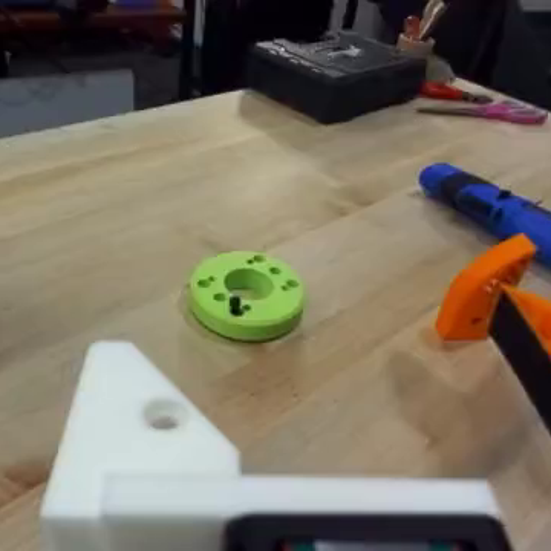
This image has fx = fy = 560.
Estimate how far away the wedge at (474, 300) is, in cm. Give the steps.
True span ≈ 8.8 cm
Endpoints: (450, 341), (510, 239)
Span in the image = √((510 - 450)² + (341 - 239)²) = 118 px
Depth = focal length × true span / span in the image = 560 × 8.8 / 118 = 41.8 cm
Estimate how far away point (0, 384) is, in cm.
35.1
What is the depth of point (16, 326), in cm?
39.2
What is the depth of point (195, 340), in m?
0.40
